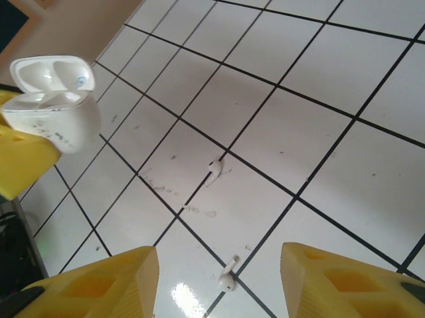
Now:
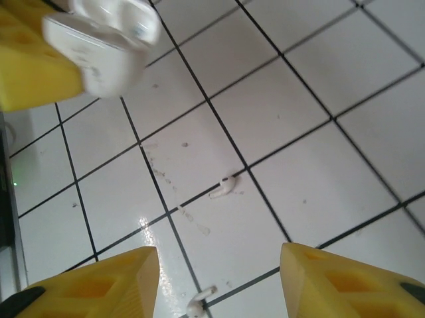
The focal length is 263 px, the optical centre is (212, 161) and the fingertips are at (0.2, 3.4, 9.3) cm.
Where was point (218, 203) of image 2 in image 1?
[215, 187]
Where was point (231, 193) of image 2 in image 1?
[222, 174]
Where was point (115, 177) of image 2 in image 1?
[125, 209]
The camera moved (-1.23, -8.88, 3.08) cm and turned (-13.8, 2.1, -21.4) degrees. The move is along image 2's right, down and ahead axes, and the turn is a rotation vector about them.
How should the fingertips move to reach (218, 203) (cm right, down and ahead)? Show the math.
In image 1: (215, 187)
Lens distortion: small
Without the rotation = (215, 187) rotated by (13.8, -2.1, 21.4) degrees = (208, 122)
Parallax in y = 122 - 203 = -81 px
Pixels from centre = 122 - 161 = -39 px
Depth = (focal length × move down - pixels from centre × move ahead) / parallax = (263 × (-8.88) - (-39) × 3.08) / (-81) = (-2335.44 - (-120.12)) / (-81) = -2215.32 / (-81) = 27.3 cm
Right of the camera = (x - centre x) × depth / focal length = (218 - 212) × 27.3 / 263 = 0.6 cm
Down from the camera = (y - centre y) × depth / focal length = (203 - 161) × 27.3 / 263 = 4.4 cm
Offset = (right, down, depth) - fingertips = (0.6, 4.4, 27.3) - (0.2, 3.4, 9.3) = (0.4, 1.0, 18.0) cm
Between the fingers? no
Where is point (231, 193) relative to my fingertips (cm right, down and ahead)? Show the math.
In image 1: (222, 174)
Lens distortion: small
Without the rotation = (222, 174) rotated by (13.8, -2.1, 21.4) degrees = (219, 113)
Parallax in y = 113 - 193 = -80 px
Pixels from centre = 113 - 161 = -48 px
Depth = (focal length × move down - pixels from centre × move ahead) / parallax = (263 × (-8.88) - (-48) × 3.08) / (-80) = (-2335.44 - (-147.84)) / (-80) = -2187.6 / (-80) = 27.3 cm
Right of the camera = (x - centre x) × depth / focal length = (231 - 212) × 27.3 / 263 = 2.0 cm
Down from the camera = (y - centre y) × depth / focal length = (193 - 161) × 27.3 / 263 = 3.3 cm
Offset = (right, down, depth) - fingertips = (2.0, 3.3, 27.3) - (0.2, 3.4, 9.3) = (1.8, -0.1, 18.0) cm
Between the fingers? no
